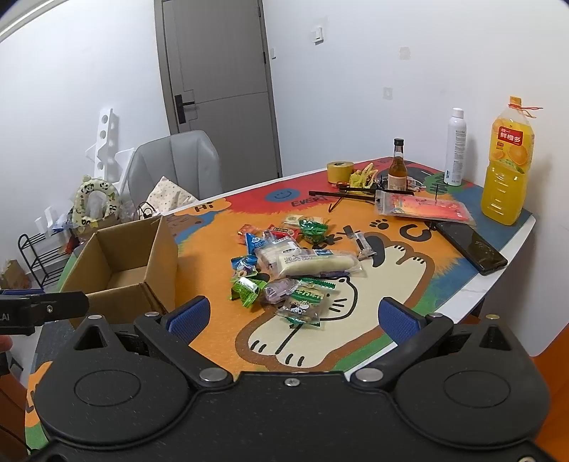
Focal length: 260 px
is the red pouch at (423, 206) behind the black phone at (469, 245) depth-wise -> Yes
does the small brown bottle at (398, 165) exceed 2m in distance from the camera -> No
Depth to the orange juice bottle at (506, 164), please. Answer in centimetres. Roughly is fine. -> 43cm
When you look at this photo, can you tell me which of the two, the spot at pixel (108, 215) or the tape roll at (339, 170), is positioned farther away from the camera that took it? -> The spot at pixel (108, 215)
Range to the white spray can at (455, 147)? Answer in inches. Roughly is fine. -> 25in
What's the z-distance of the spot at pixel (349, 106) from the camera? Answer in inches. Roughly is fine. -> 48in
